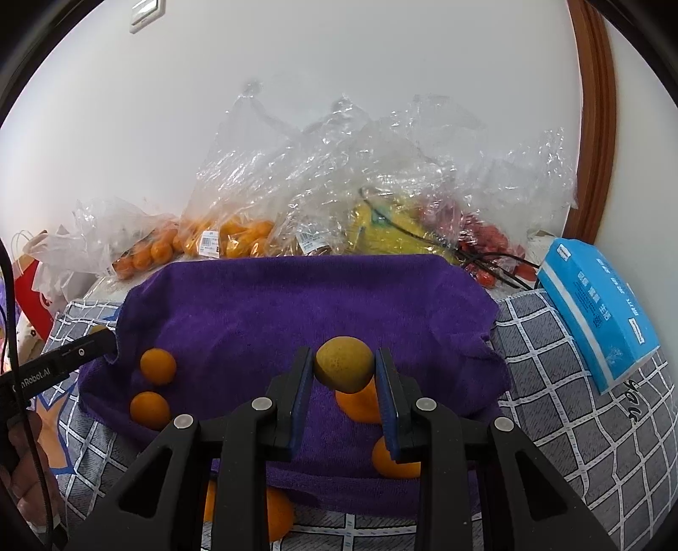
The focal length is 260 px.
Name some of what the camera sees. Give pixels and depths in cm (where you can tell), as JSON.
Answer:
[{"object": "blue tissue pack", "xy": [593, 309]}, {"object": "orange", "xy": [360, 404], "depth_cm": 14.5}, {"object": "towel", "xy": [296, 305], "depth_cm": 25.5}, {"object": "yellow-green fruit", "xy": [344, 373], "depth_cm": 10.5}]

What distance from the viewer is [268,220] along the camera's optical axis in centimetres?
34.7

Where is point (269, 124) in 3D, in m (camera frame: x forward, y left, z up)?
(0.267, 0.092, 0.202)

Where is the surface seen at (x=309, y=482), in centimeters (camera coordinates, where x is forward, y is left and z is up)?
(10.6, 1.8, -9.9)

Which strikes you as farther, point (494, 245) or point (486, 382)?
point (494, 245)

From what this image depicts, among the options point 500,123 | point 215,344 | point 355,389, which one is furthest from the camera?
point 500,123

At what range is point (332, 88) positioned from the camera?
288mm

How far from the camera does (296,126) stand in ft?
1.06

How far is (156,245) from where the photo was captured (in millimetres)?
351

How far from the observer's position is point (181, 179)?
369 mm

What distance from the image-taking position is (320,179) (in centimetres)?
30.7

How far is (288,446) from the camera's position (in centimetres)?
6.3

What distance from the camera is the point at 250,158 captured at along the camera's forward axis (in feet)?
1.01

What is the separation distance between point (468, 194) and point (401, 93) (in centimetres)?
18.8

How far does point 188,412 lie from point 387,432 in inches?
6.83

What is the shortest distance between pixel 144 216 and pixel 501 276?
19.51 inches

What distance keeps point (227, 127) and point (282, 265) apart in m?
0.20

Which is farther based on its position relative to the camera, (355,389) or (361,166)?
(361,166)
